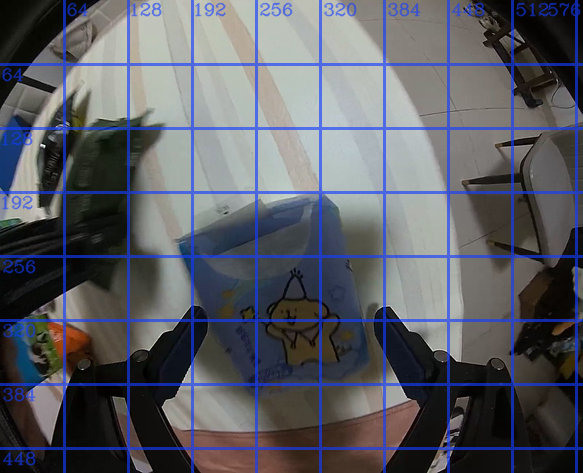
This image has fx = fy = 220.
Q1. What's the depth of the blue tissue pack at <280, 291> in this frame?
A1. About 8.8cm from the camera.

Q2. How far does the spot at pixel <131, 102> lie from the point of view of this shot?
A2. Looks like 10.0cm.

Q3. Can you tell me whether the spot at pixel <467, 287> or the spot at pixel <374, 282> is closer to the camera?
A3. The nearer one is the spot at pixel <374, 282>.

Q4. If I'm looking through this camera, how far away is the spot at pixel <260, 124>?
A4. It's 9.9cm away.

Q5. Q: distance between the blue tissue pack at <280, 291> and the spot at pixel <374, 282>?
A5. Somewhere around 5.2cm.

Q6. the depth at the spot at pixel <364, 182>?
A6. The spot at pixel <364, 182> sits about 10.0cm away.

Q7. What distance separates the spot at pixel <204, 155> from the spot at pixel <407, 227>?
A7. approx 11.1cm

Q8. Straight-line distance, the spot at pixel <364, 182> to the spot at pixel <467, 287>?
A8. 105.9cm

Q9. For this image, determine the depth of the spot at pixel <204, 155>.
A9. 10.5cm or so.

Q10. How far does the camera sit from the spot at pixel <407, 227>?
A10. Looks like 10.2cm.

